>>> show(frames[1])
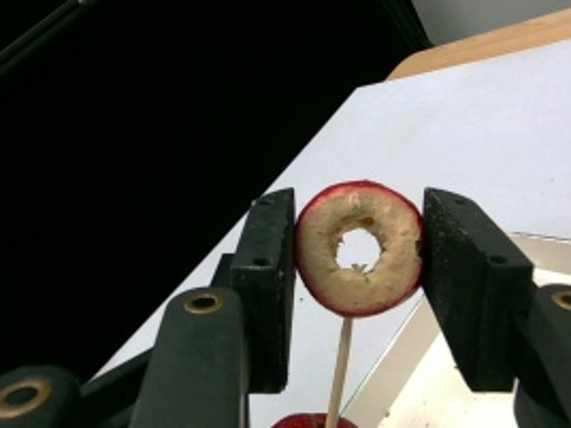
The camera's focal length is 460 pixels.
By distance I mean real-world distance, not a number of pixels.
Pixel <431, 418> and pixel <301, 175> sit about thirty-five centimetres from each other.
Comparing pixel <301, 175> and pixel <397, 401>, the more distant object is pixel <301, 175>.
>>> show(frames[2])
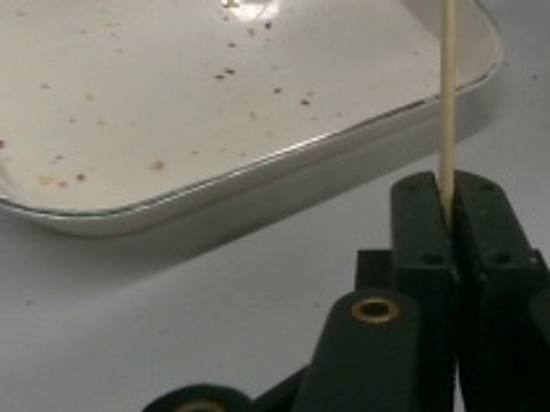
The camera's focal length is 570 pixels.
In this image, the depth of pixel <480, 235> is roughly eight centimetres.
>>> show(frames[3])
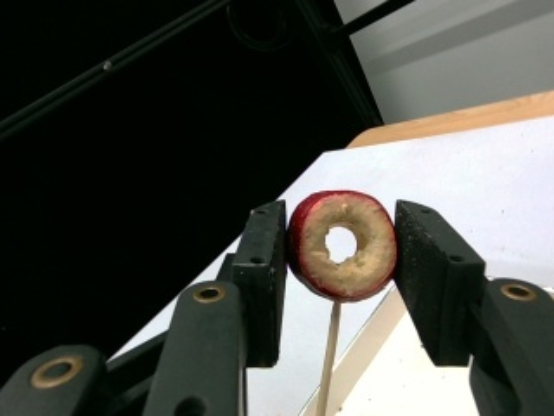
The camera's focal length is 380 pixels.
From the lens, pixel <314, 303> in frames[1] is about thirty-four centimetres away.
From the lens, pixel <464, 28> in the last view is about one hundred thirty-one centimetres away.
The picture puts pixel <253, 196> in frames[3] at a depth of one hundred twenty-nine centimetres.
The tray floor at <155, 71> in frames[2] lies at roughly sixteen centimetres from the camera.
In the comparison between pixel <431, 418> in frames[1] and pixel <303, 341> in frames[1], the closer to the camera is pixel <431, 418> in frames[1].
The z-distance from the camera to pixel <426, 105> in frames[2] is fifteen centimetres.
